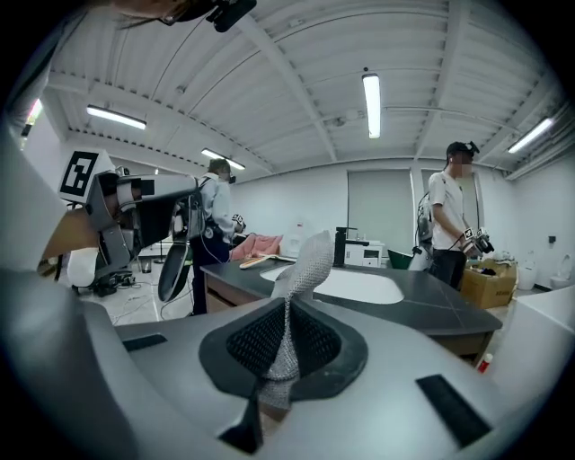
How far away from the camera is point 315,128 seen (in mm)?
2152

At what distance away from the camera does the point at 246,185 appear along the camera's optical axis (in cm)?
461.2

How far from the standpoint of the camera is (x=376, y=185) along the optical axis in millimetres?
2773

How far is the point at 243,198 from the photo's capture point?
4678 millimetres

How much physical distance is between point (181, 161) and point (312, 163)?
12.358 ft

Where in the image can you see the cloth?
(304, 260)

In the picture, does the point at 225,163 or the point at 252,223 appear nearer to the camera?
the point at 225,163

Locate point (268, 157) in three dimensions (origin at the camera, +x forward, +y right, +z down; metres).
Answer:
(3.350, -0.546, -1.993)

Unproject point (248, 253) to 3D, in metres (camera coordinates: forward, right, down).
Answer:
(1.911, -0.583, 0.321)

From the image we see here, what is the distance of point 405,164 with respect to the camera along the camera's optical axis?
2.360 meters

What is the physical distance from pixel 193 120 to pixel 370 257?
13.659 feet

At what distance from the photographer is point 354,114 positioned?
1.403 meters

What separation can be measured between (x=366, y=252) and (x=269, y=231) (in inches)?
106.67

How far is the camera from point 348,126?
1977 mm

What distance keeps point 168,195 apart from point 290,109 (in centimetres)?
252.2

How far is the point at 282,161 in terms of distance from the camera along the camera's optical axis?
138.98 inches

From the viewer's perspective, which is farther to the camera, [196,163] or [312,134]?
[196,163]

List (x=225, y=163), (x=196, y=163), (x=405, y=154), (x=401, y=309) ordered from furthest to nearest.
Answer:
(x=196, y=163)
(x=405, y=154)
(x=225, y=163)
(x=401, y=309)
